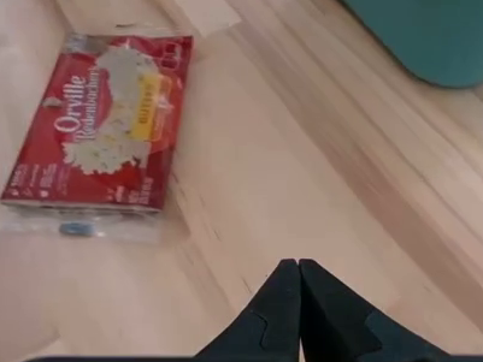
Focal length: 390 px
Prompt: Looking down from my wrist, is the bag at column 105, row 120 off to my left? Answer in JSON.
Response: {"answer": true}

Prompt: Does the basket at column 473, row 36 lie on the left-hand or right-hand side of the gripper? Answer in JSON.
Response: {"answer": "right"}

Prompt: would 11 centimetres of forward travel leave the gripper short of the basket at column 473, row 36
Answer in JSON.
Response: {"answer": true}

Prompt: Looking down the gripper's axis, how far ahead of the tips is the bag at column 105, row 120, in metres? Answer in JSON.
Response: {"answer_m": 0.184}

